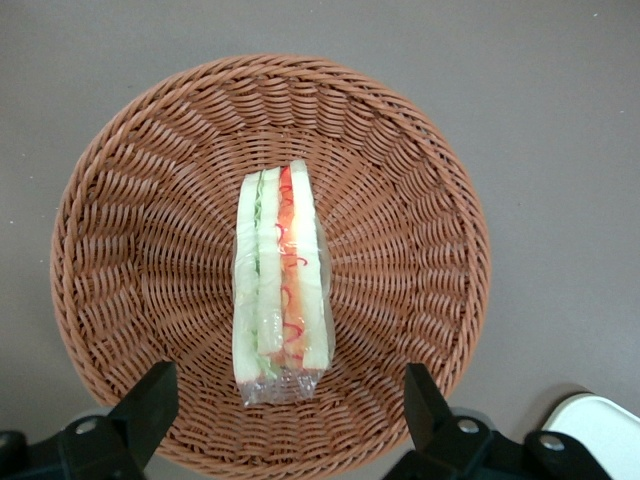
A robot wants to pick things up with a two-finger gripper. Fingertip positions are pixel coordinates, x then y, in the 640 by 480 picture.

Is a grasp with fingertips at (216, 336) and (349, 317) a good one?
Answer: Yes

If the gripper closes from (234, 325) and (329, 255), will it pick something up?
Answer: No

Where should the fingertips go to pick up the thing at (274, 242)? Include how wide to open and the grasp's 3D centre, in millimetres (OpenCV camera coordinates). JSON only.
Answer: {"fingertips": [[221, 294], [340, 286]], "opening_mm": 67, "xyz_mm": [-23, 25, 218]}

